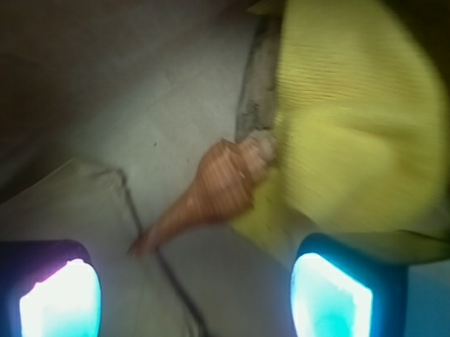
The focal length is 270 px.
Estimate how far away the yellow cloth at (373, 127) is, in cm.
10.3
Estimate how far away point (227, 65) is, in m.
0.141
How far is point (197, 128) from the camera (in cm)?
14.2
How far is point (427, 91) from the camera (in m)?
0.091
